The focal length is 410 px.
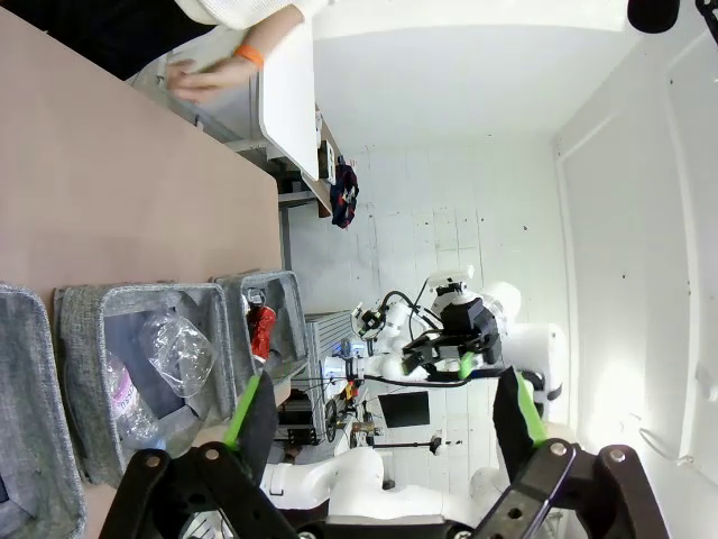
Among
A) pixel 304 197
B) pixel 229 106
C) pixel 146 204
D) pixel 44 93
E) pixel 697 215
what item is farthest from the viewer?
pixel 304 197

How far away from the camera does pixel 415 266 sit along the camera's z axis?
3588 millimetres

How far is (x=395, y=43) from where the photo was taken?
1.994 m

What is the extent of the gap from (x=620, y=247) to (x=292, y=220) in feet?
9.337

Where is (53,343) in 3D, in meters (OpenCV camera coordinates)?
(-0.325, 0.070, 0.335)

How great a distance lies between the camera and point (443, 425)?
3.355m

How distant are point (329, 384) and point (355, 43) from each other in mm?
1843

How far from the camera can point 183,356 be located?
57.4 cm

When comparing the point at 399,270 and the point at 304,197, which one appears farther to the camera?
the point at 399,270

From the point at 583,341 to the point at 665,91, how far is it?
2.187m

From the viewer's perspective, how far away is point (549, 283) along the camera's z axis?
3367 mm

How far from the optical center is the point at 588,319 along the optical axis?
9.988 feet

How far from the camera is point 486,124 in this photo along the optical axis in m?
3.122

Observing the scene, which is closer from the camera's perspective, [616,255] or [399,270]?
[616,255]

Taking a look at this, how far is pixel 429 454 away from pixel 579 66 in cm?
332.1

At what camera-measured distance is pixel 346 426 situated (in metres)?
2.290

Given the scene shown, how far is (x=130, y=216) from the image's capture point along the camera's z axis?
0.491m

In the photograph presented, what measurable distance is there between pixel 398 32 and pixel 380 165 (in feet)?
5.905

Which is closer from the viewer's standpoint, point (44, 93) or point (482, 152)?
point (44, 93)

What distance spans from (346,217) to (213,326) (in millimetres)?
2282

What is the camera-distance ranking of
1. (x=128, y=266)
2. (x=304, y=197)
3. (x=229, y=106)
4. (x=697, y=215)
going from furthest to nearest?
(x=304, y=197) > (x=229, y=106) > (x=697, y=215) > (x=128, y=266)

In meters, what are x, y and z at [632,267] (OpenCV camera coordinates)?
(1.835, -0.058, 2.351)

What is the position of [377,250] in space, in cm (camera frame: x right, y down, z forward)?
(13.2, -22.8, 365.2)
